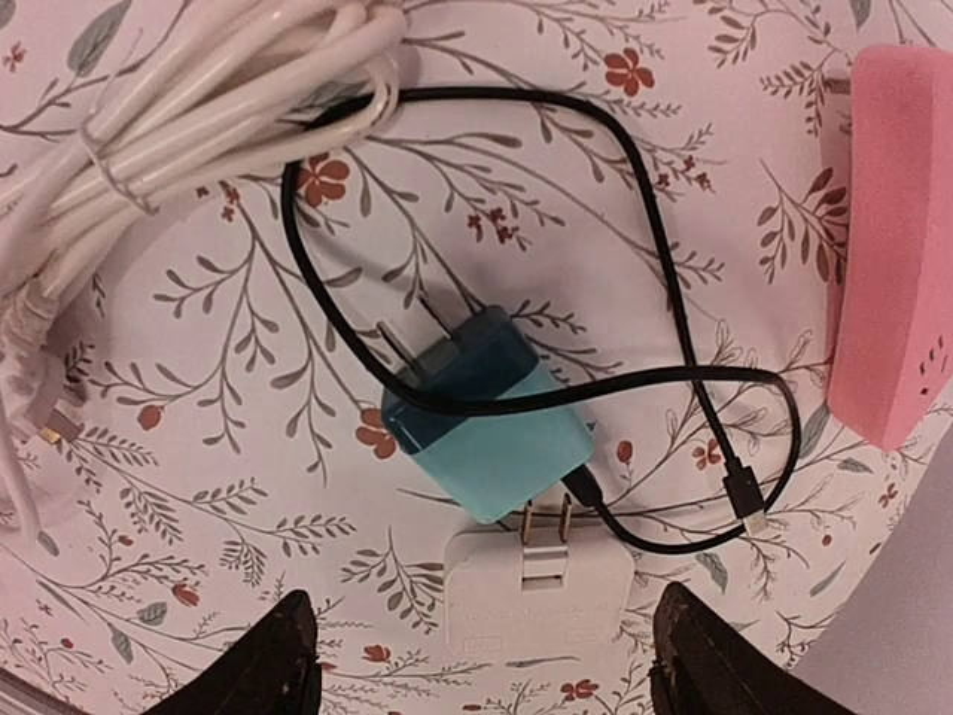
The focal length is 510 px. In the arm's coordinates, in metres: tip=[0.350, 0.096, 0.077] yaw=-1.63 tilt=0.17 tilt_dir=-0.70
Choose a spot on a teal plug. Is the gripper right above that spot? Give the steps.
Teal plug: at (501, 425)
Where the gripper would land: (467, 507)
Offset right in the image ≈ 0.009 m
Offset up in the image ≈ 0.024 m
Image right, in the arm's axes = (cos(yaw), sin(yaw)) = (cos(-1.63), sin(-1.63)) = (-0.059, -0.998)
Image up, in the arm's axes = (-sin(yaw), cos(yaw)) = (0.998, -0.059)
Move = offset right · image right + offset up · image up = 0.009 · (-0.059, -0.998) + 0.024 · (0.998, -0.059) = (0.023, -0.010) m
New position = tip + move = (0.350, 0.096) + (0.023, -0.010) = (0.373, 0.086) m
Distance to move = √(0.023² + (-0.010)²) = 0.025 m
Lined up (within 0.02 m)? 0.025 ≥ 0.02, so no
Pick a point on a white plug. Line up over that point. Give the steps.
White plug: at (529, 604)
Where the gripper would land: (467, 507)
Offset right in the image ≈ 0.020 m
Offset up in the image ≈ -0.049 m
Image right, in the arm's axes = (cos(yaw), sin(yaw)) = (cos(-1.63), sin(-1.63)) = (-0.059, -0.998)
Image up, in the arm's axes = (-sin(yaw), cos(yaw)) = (0.998, -0.059)
Move = offset right · image right + offset up · image up = 0.020 · (-0.059, -0.998) + (-0.049) · (0.998, -0.059) = (-0.050, -0.017) m
New position = tip + move = (0.350, 0.096) + (-0.050, -0.017) = (0.300, 0.079) m
Distance to move = √((-0.050)² + (-0.017)²) = 0.053 m
Lined up already (within 0.02 m)? 0.053 ≥ 0.02, so no
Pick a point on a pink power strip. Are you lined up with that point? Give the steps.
Pink power strip: at (892, 240)
Where the gripper would land: (467, 507)
Offset right in the image ≈ 0.123 m
Offset up in the image ≈ 0.073 m
Image right, in the arm's axes = (cos(yaw), sin(yaw)) = (cos(-1.63), sin(-1.63)) = (-0.059, -0.998)
Image up, in the arm's axes = (-sin(yaw), cos(yaw)) = (0.998, -0.059)
Move = offset right · image right + offset up · image up = 0.123 · (-0.059, -0.998) + 0.073 · (0.998, -0.059) = (0.066, -0.127) m
New position = tip + move = (0.350, 0.096) + (0.066, -0.127) = (0.416, -0.031) m
Distance to move = √(0.066² + (-0.127)²) = 0.143 m
Lined up (within 0.02 m)? 0.143 ≥ 0.02, so no
